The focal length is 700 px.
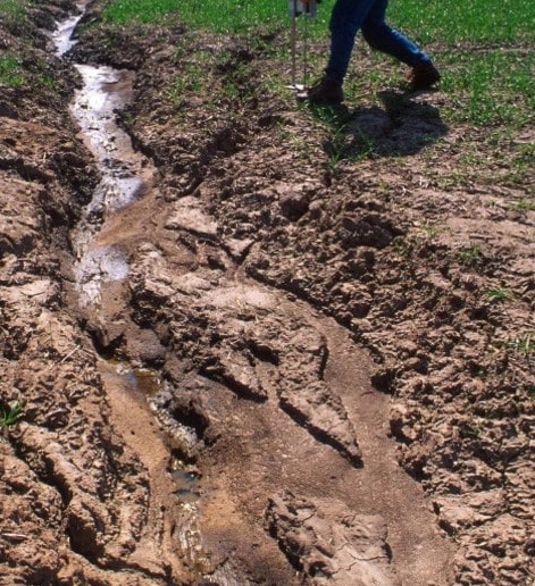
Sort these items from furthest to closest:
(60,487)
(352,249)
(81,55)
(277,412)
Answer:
(81,55) > (352,249) > (277,412) > (60,487)

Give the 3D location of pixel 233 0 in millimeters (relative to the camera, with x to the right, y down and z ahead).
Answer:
(-594, -5142, 11888)

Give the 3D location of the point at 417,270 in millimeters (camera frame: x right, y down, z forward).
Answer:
(961, -146, 4526)

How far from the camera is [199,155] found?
6.57 meters

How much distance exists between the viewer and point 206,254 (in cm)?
541

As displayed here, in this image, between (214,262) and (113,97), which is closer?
(214,262)

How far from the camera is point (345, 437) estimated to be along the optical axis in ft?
13.0

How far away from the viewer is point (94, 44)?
36.4 ft

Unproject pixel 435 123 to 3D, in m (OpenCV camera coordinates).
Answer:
(1.47, -1.49, 6.07)

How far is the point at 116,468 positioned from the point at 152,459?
31cm

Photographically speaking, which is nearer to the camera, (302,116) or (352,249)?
(352,249)

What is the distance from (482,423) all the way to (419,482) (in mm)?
445

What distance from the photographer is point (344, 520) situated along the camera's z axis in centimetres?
354

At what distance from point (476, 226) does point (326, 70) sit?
8.59 ft

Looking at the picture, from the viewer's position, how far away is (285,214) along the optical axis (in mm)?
5402

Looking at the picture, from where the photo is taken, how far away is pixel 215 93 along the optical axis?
7603mm

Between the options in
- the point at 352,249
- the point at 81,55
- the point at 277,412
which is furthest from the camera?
the point at 81,55

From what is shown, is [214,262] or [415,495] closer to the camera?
[415,495]

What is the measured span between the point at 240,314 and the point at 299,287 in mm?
478

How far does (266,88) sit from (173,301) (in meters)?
3.24

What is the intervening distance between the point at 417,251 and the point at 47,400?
249cm

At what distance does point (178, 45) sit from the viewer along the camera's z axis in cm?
940

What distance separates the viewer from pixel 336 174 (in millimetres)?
5586
